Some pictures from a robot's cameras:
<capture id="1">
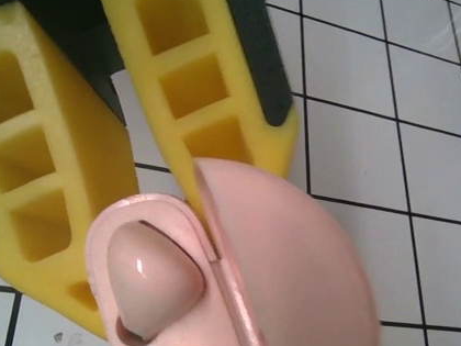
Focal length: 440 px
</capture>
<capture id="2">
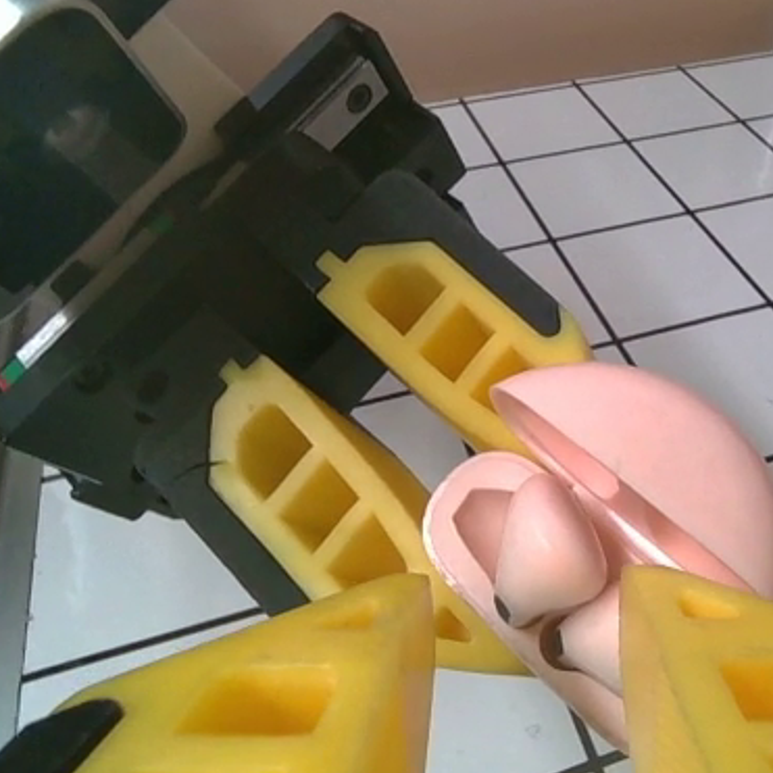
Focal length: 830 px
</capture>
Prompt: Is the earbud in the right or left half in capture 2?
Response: Right.

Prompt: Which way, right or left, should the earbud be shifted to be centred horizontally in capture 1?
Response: Right.

